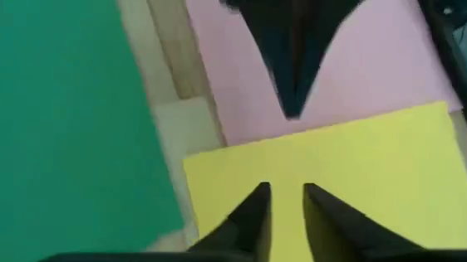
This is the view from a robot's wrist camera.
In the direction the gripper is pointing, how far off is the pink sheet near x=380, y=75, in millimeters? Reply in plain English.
In the gripper's forward direction, the gap from the tips to the pink sheet near x=380, y=75 measures 208 mm.
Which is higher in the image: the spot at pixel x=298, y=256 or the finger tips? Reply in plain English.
In the image, the finger tips appear higher than the spot at pixel x=298, y=256.
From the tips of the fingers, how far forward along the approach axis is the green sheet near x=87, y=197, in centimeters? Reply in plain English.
The forward offset of the green sheet near x=87, y=197 from the gripper's fingertips along the gripper's pointing direction is 5 cm.
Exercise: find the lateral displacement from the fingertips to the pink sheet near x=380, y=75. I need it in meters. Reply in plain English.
Lining my fingers up with the pink sheet near x=380, y=75 takes a sideways move of 0.12 m right.
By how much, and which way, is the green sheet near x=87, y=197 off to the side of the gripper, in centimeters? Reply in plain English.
I need to move sideways to line up with the green sheet near x=87, y=197, and the move is 12 cm left.
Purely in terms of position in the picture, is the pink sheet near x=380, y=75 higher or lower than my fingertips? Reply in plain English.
In the picture, the pink sheet near x=380, y=75 appears higher than the fingertips.
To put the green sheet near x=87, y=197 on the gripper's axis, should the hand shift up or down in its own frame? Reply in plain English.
In the tool frame, the vertical direction toward the green sheet near x=87, y=197 is down.
